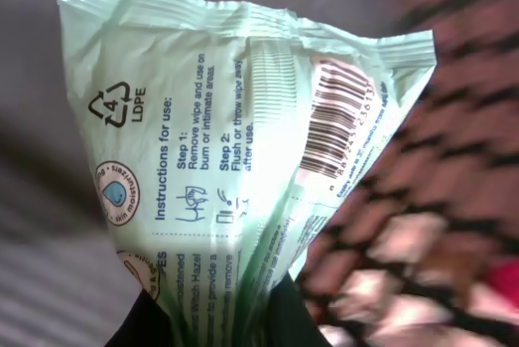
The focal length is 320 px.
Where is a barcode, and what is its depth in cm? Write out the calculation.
Location: (343, 83)
Edges: (311, 115), (359, 124)
Span in the image = sqrt((359 - 311)^2 + (124 - 115)^2) = 49 px
Physical span: about 1.3 cm
Distance from the camera = focal length * physical span / span in the image = 320 * 1.3 / 49 = 8.5 cm
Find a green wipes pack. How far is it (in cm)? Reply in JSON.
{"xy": [242, 104], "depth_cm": 7.9}
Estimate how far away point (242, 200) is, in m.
0.07
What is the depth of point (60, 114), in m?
0.17
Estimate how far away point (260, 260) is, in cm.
7.2
